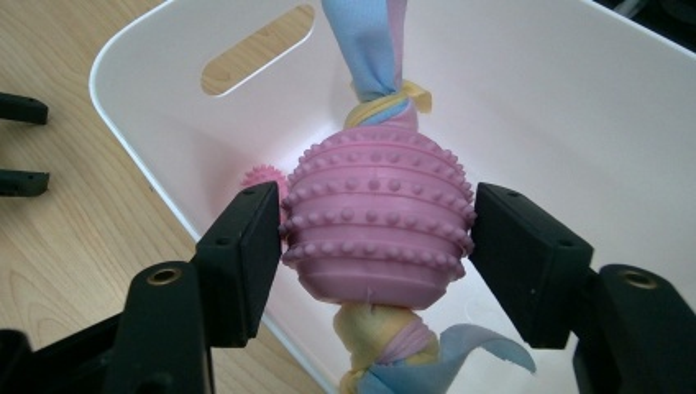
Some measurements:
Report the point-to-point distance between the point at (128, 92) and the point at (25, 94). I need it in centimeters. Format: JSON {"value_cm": 26.5}
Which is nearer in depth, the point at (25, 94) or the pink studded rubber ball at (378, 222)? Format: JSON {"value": "pink studded rubber ball at (378, 222)"}
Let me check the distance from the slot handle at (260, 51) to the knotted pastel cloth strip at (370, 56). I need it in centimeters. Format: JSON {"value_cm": 28.1}
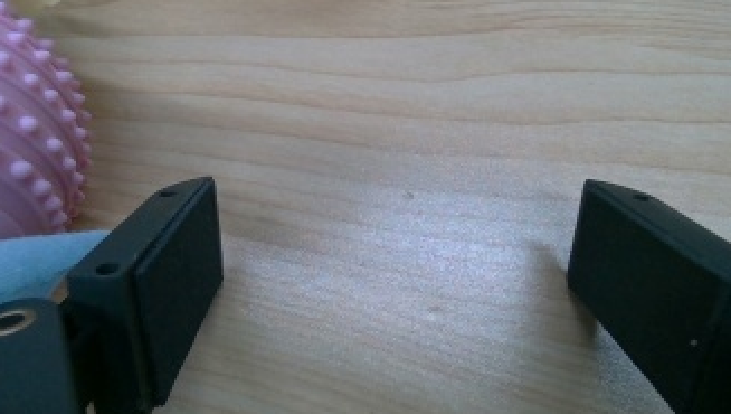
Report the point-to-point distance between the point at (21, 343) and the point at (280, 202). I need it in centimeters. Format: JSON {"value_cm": 6.3}
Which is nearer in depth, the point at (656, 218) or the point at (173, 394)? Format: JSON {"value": "point at (656, 218)"}
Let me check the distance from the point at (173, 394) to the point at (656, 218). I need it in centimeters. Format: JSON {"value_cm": 8.8}
